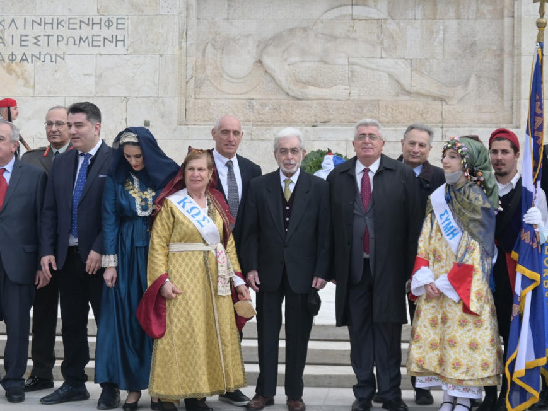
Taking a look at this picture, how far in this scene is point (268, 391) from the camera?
589cm

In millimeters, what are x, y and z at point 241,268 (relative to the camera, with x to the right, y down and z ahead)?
(-222, 437, 6064)

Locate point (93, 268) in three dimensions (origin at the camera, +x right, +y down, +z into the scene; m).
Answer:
(-1.22, 0.42, 5.94)

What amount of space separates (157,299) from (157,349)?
1.06ft

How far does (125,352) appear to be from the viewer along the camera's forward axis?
586 cm

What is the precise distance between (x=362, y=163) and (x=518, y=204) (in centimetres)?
107

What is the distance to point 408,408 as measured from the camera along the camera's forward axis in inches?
235

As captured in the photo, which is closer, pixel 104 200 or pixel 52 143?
pixel 104 200

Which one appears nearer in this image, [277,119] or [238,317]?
[238,317]

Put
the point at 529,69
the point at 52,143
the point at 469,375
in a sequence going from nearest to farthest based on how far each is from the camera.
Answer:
the point at 469,375 < the point at 52,143 < the point at 529,69

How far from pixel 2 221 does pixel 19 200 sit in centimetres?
19

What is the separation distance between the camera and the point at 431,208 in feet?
18.9

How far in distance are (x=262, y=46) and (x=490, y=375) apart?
772 centimetres

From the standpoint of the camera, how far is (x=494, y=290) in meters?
5.81

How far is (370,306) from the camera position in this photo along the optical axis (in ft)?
19.3

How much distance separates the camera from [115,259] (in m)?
5.89

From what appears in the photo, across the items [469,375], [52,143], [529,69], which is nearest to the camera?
[469,375]

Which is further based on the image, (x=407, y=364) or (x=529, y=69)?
(x=529, y=69)

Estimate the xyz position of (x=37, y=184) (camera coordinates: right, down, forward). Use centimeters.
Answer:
(-170, -15, 633)

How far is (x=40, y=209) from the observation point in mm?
6303

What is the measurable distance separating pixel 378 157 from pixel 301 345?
139 centimetres

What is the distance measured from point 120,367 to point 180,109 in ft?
22.0

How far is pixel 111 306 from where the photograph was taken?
5890 millimetres
